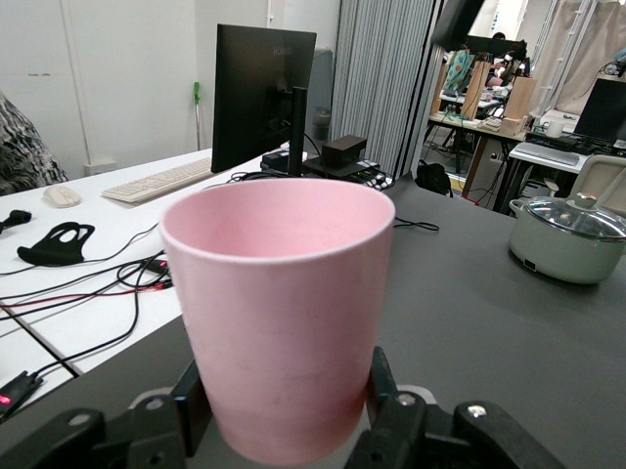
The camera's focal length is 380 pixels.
How much distance separates the camera from the cup at pixel (285,313)? Roughly is fine.
=> 0.09m.
Could you work out the distance between the spot at pixel (143,428) and the spot at pixel (141,211)? Roughly is fine.
=> 0.99m.
i need the depth for the spot at pixel (359,37)
Roughly is fine.
=> 2.35m.
Tell me how far into the scene the spot at pixel (523,229) sits, measured from the camera. Roughly is fine.
=> 0.95m.
How far is the spot at pixel (239,427) from the cup at pixel (285,313)? Roughly is fine.
=> 0.05m.
Compute the depth of the spot at pixel (143,428) in camera coordinates. Roughly is fine.
=> 0.10m.
